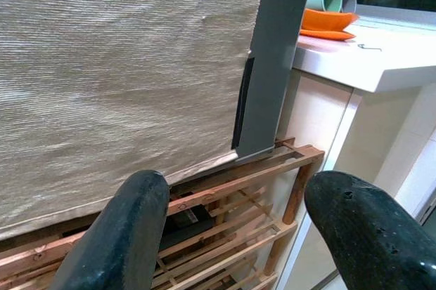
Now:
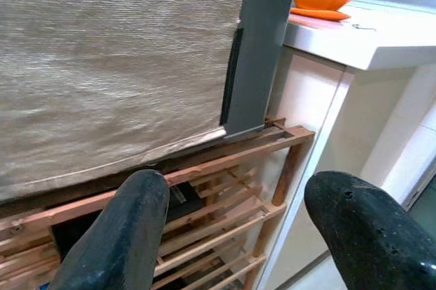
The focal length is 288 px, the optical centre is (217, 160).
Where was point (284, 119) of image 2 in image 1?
[293, 138]
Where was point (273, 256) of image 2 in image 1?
[285, 274]
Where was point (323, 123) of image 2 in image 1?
[332, 143]
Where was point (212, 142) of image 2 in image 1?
[224, 166]
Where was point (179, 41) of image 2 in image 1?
[194, 73]
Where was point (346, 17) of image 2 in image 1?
[351, 37]
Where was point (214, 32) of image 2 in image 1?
[226, 63]
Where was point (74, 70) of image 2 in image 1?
[97, 106]
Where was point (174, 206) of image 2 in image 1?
[186, 225]
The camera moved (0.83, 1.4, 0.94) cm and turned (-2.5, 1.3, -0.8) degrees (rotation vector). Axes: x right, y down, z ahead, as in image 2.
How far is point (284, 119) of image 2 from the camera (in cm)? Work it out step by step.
Match in image 1: (293, 138)
Lens distortion: small
With the camera's turn undone = (293, 138) rotated by (2.5, -1.3, 0.8) degrees = (287, 126)
Disparity in y = 126 − 119 = 7 px, too small to triangulate
Depth ≈ 53.9 cm
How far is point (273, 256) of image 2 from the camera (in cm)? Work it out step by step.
Match in image 1: (285, 274)
Lens distortion: small
With the camera's turn undone = (285, 274) rotated by (2.5, -1.3, 0.8) degrees = (276, 260)
Disparity in y = 260 − 256 = 4 px, too small to triangulate
Depth ≈ 70.1 cm
